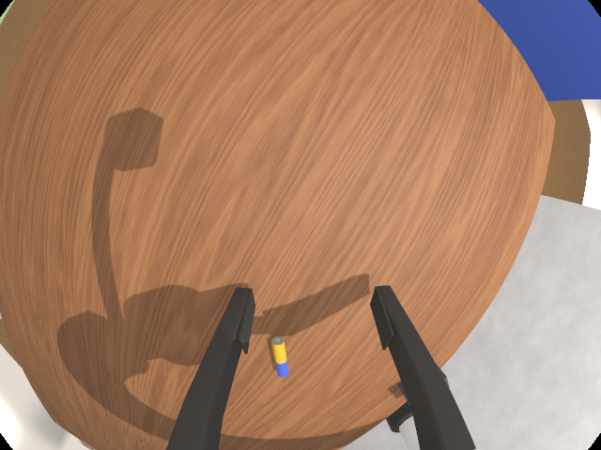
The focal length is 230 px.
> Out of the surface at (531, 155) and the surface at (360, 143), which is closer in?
surface at (360, 143)
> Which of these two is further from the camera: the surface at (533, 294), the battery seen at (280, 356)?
surface at (533, 294)
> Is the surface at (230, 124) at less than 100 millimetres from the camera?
no
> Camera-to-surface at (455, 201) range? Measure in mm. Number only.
162
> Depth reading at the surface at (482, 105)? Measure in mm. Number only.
144
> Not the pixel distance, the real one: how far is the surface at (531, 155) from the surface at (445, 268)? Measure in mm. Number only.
200
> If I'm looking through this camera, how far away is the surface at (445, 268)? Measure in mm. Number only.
177
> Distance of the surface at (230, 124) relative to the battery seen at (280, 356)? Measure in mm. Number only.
174
